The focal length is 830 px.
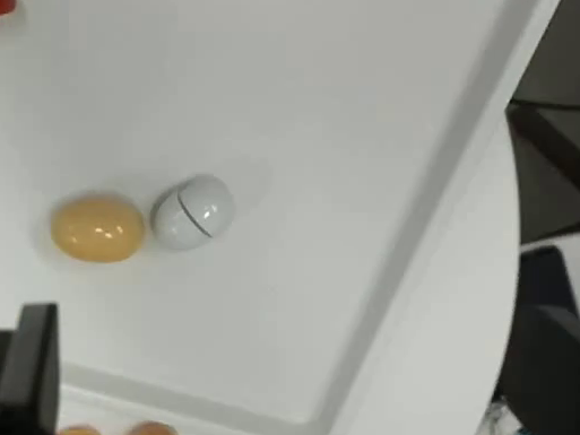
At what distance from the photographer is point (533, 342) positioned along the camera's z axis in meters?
0.165

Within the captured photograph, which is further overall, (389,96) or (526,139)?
(526,139)

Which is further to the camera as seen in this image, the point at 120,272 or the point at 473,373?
the point at 473,373

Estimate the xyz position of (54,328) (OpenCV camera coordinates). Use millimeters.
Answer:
(-41, 19, 139)

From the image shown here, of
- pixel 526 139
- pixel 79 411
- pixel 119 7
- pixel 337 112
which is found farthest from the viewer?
pixel 526 139

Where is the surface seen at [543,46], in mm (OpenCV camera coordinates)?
(376, -259, 1376)

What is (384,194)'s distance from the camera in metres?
0.592

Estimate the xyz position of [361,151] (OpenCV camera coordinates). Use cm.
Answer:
(4.6, -4.4, 57.7)

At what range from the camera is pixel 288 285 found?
0.610m

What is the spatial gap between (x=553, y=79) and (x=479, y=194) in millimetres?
867

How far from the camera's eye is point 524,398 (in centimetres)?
16.7

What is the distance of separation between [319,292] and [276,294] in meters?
0.031

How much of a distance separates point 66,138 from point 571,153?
0.849m

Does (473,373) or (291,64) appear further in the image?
(473,373)

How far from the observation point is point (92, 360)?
61.2cm

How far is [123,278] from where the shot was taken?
589 millimetres

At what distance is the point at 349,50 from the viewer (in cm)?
54.9

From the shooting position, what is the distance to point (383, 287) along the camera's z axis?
0.618m

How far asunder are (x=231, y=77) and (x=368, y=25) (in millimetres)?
90

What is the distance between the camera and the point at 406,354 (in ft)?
2.130

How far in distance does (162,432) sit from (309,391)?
118mm

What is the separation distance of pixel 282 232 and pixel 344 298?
2.84 inches

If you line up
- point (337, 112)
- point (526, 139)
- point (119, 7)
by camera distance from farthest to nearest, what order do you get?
point (526, 139), point (337, 112), point (119, 7)
